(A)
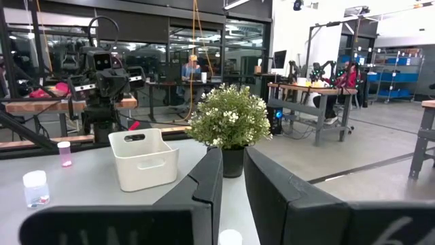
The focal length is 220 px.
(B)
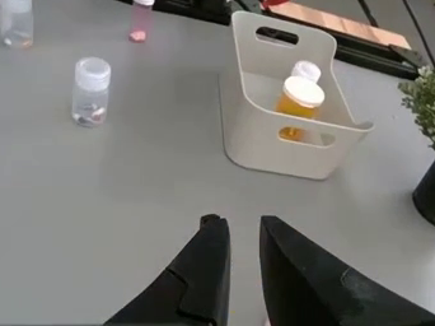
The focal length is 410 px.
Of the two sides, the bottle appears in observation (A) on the left.
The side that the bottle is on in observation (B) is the left.
